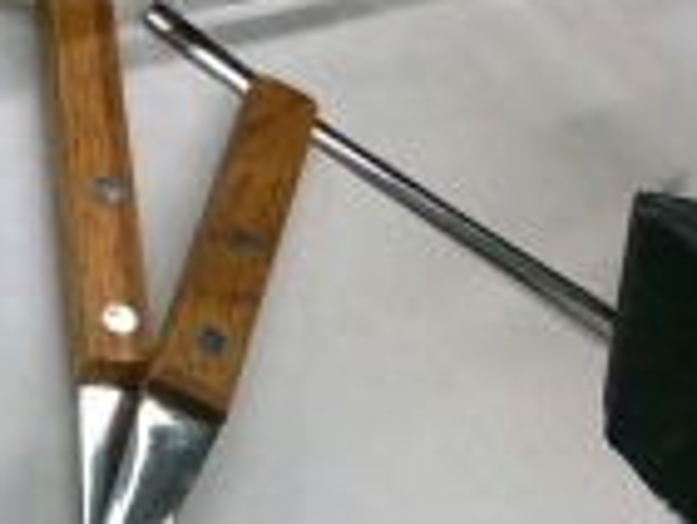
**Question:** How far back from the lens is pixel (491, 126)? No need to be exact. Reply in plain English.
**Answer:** Somewhere near 280 millimeters.

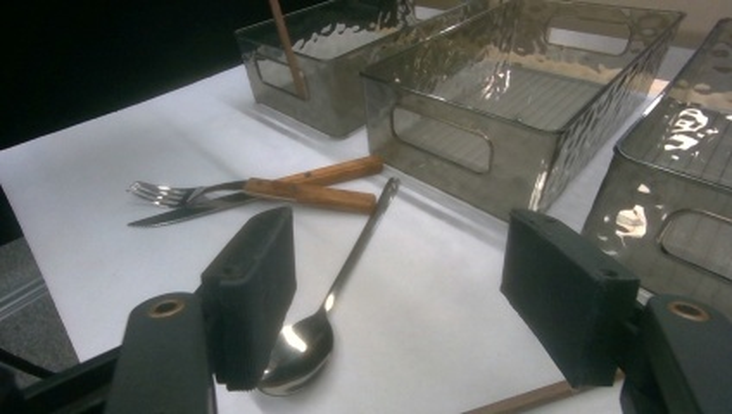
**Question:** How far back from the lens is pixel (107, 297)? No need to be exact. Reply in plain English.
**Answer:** Somewhere near 239 millimeters.

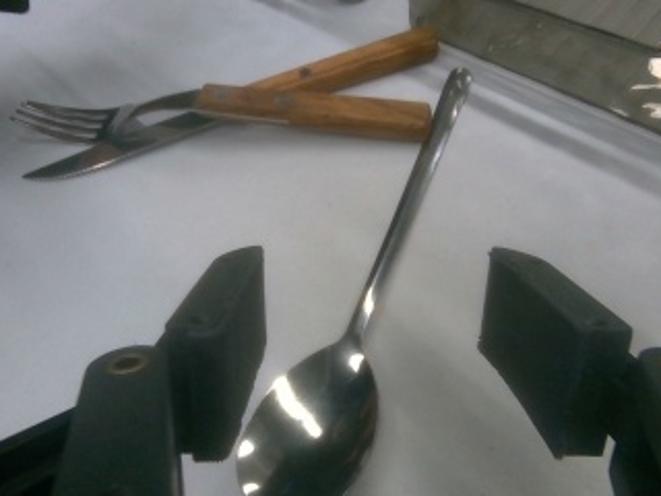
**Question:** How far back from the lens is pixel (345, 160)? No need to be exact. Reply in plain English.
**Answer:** Somewhere near 186 millimeters.

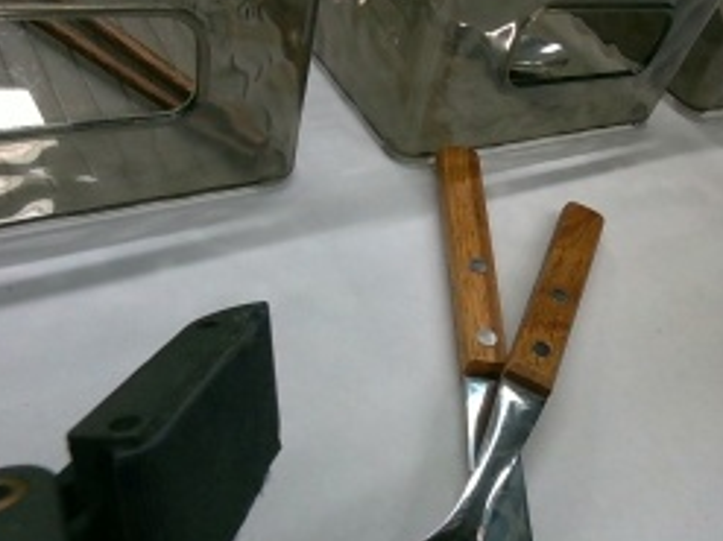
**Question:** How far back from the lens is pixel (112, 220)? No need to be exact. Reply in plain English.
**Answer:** Somewhere near 191 millimeters.

